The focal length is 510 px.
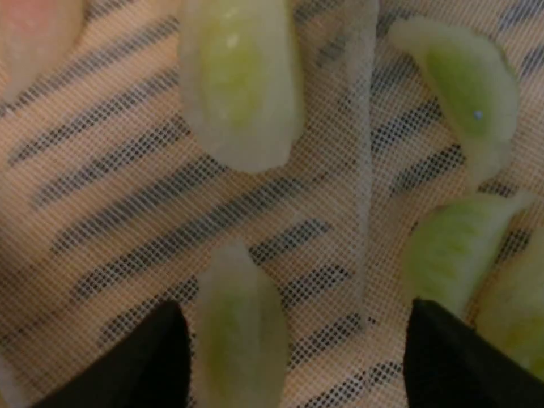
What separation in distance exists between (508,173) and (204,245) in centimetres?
8.4

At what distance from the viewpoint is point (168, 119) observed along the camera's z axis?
0.14m

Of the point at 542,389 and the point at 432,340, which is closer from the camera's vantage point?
the point at 542,389

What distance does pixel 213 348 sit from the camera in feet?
0.43

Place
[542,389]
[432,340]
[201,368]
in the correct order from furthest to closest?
[201,368]
[432,340]
[542,389]

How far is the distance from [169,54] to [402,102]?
66 mm

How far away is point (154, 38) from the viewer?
0.476 feet

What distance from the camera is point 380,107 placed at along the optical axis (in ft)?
0.46

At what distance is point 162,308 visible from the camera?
110 millimetres

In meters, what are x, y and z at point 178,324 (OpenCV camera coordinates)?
(-0.019, 0.025, 0.106)

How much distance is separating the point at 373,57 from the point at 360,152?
0.087 feet

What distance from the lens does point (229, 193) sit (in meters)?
0.14

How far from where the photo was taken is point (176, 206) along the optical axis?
0.14 metres

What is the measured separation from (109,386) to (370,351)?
0.07 m

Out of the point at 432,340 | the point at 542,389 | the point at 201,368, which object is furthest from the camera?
the point at 201,368

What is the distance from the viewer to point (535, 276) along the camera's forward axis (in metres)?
0.12

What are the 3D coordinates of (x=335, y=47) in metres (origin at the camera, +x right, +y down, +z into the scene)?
(0.017, -0.043, 0.140)

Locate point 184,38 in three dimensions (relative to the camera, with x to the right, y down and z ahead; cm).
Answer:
(-2.4, -4.5, 14.1)

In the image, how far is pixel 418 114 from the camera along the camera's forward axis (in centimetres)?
13.9

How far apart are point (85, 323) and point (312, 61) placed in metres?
0.09

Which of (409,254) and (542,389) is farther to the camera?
(409,254)

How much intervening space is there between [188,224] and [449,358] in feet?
0.25
